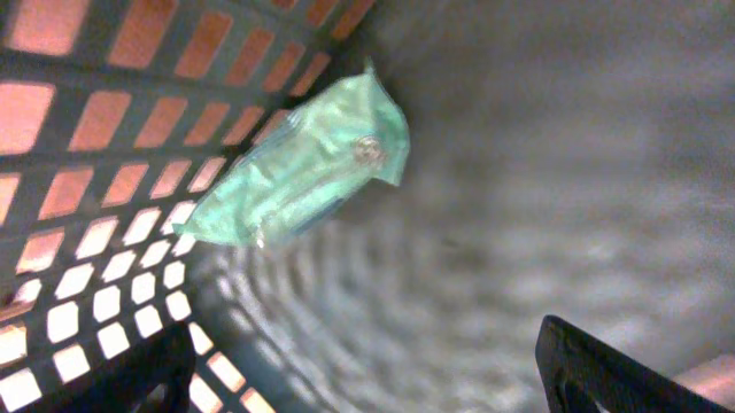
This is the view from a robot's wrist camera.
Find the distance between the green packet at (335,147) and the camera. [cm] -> 17.2cm.
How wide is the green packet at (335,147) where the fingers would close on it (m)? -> 0.050m.
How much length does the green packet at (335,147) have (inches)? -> 4.6in.
